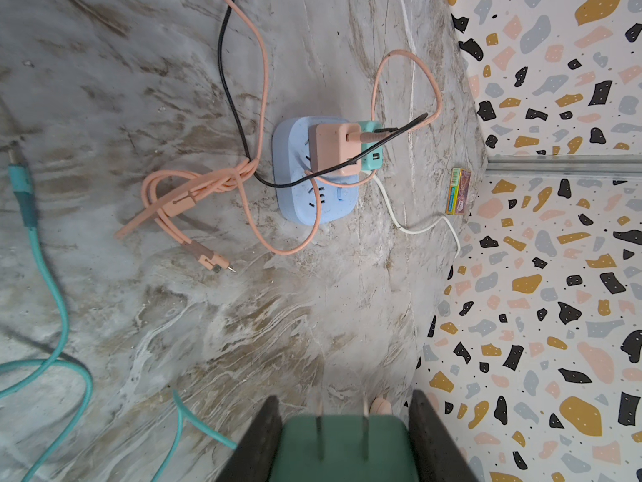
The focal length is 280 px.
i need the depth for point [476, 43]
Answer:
Around 51.0 cm.
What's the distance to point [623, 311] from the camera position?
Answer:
The depth is 50.7 cm.
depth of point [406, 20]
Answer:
Its depth is about 37.9 cm.
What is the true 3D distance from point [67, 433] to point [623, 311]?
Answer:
Close to 83.0 cm.
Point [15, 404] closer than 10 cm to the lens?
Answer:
no
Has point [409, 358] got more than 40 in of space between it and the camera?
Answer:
no
